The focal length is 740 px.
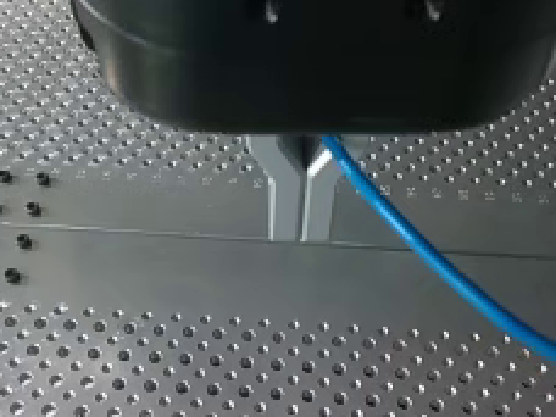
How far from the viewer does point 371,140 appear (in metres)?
0.614

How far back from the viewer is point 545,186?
0.591 meters

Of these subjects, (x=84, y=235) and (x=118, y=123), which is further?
(x=118, y=123)

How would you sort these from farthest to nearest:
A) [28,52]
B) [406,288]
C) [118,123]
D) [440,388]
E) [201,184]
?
[28,52] → [118,123] → [201,184] → [406,288] → [440,388]

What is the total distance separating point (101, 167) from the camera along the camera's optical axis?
0.580 metres

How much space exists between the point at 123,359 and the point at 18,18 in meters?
0.381

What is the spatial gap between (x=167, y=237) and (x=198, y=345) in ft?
0.301

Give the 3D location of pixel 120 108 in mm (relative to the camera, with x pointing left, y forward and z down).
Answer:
(134, 623, -85)

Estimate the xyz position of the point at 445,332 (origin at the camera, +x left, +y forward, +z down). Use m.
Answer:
(-0.112, 0.505, 0.083)

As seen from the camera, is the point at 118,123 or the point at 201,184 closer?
the point at 201,184

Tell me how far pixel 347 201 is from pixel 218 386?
0.181 meters

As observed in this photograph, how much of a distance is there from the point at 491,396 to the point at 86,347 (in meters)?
0.261

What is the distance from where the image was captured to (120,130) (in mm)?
607

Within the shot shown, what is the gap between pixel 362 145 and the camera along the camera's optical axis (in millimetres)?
610

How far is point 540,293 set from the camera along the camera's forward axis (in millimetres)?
529

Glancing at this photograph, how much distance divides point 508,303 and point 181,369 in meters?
0.229

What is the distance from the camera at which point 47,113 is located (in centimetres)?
61.6

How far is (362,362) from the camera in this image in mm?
488

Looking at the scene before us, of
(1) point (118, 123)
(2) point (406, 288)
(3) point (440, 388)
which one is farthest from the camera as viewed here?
(1) point (118, 123)

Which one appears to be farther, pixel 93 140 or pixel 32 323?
pixel 93 140

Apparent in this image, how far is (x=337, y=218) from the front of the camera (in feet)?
1.840

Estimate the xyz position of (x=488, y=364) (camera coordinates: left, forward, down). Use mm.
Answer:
(-137, 492, 101)
